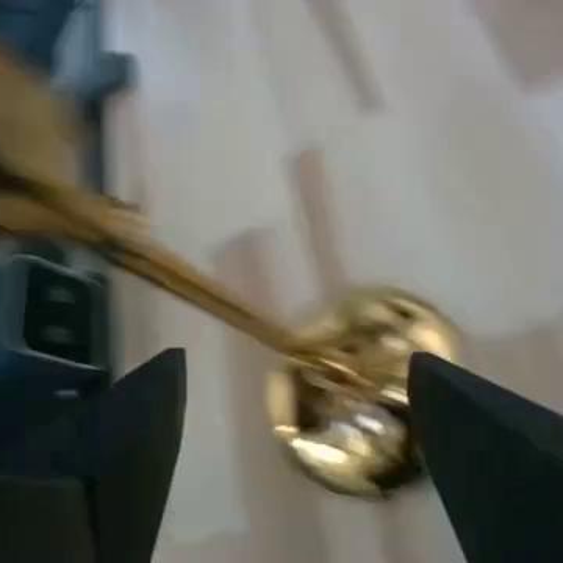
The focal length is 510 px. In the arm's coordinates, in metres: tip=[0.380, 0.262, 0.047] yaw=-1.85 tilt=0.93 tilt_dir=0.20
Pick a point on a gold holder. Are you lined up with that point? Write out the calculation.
Gold holder: at (338, 382)
Spot straight below the gripper: (384, 413)
Error right in the image ~ -0.014 m
Error up in the image ~ 0.010 m
Image right, in the arm's axes = (cos(yaw), sin(yaw)) = (cos(-1.85), sin(-1.85)) = (-0.276, -0.961)
Image up, in the arm's axes = (-sin(yaw), cos(yaw)) = (0.961, -0.276)
Move = error right * image right + error up * image up = -0.014 * (-0.276, -0.961) + 0.010 * (0.961, -0.276) = (0.013, 0.011) m
Target = tip + move = (0.380, 0.262) + (0.013, 0.011) = (0.393, 0.273) m
Length of the move = sqrt(0.013**2 + 0.011**2) = 0.017 m
Lined up (within 0.02 m)? 0.017 < 0.02, so yes
